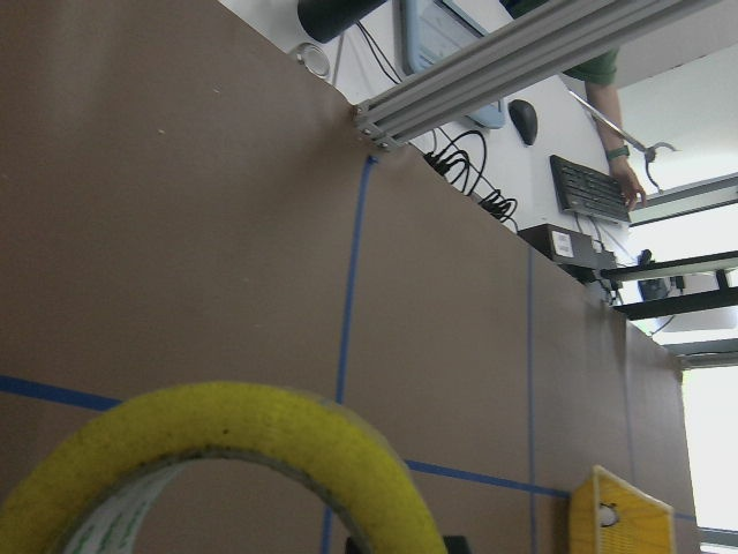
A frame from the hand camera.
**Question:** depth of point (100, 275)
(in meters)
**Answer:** 0.405 meters.

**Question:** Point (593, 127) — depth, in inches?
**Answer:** 61.7 inches.

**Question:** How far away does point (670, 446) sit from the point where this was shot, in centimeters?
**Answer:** 124.6 centimeters.

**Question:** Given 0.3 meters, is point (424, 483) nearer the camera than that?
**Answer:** Nope.

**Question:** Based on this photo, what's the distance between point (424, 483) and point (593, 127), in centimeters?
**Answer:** 130.5 centimeters.

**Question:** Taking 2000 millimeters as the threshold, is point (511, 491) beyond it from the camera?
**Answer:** Nope.

